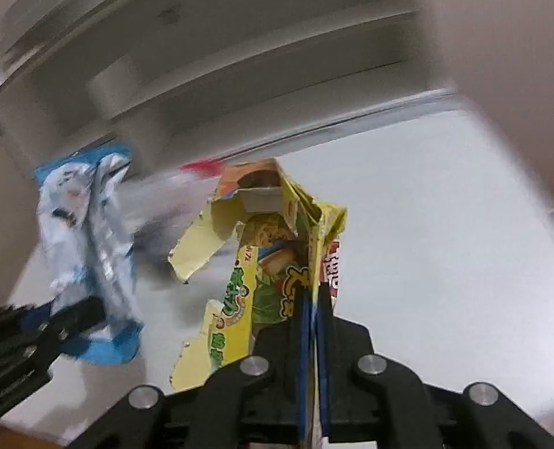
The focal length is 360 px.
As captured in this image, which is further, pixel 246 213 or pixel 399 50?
pixel 399 50

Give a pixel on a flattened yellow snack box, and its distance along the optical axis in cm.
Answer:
(252,272), 16.3 cm

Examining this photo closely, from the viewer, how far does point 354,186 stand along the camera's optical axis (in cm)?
36.4

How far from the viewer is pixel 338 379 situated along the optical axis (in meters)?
0.078

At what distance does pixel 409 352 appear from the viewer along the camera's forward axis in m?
0.220

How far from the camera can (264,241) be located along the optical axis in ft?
0.543

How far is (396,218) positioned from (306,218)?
0.209m

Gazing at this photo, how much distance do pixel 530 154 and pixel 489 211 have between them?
64.8 centimetres

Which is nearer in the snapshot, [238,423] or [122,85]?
[238,423]

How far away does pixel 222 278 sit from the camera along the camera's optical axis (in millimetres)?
345

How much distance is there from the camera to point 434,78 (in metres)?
0.437

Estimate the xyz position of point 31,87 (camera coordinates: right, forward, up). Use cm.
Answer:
(-54.0, 58.8, 28.4)

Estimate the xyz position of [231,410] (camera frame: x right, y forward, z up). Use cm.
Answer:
(-1.0, 6.7, -3.9)

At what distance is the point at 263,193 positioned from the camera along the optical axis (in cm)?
16.5

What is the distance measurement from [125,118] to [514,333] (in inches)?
22.32

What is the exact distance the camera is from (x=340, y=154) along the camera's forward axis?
0.415 m

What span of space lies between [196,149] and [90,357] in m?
0.442

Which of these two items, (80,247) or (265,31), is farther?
(265,31)
